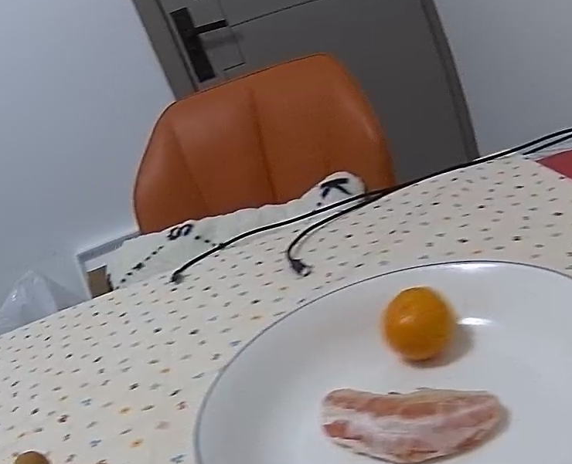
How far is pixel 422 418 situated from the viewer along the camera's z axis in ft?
0.759

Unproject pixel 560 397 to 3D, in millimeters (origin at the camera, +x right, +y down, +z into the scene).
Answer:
(129, 68, 237)

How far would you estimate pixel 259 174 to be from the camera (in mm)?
1028

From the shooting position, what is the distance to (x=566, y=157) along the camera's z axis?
1.850 feet

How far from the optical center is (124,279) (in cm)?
94.8

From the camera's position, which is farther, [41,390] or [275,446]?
[41,390]

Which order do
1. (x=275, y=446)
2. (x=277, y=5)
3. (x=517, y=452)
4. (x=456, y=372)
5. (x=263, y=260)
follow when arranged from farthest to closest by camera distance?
(x=277, y=5), (x=263, y=260), (x=456, y=372), (x=275, y=446), (x=517, y=452)

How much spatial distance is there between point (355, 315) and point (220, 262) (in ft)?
0.907

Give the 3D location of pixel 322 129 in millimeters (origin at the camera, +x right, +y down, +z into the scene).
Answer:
(64, -171, 951)

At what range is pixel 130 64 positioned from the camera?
1.676 m

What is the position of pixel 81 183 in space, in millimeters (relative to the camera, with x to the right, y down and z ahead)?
(-635, -167, 1748)

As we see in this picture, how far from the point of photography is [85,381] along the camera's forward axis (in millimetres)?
421

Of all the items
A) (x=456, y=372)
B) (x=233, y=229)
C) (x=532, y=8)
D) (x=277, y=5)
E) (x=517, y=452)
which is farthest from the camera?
(x=277, y=5)

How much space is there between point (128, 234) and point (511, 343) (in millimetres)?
1648

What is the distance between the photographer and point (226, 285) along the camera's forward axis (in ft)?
1.711

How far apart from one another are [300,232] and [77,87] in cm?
133.1

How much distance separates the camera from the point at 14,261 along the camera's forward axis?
1.778 meters

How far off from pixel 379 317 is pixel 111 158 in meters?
1.556

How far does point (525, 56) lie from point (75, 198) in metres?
1.381

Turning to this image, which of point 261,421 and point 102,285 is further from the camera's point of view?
point 102,285

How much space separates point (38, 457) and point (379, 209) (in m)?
0.406

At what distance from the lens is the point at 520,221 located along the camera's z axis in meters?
0.453

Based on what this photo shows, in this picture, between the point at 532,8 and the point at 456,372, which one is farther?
the point at 532,8
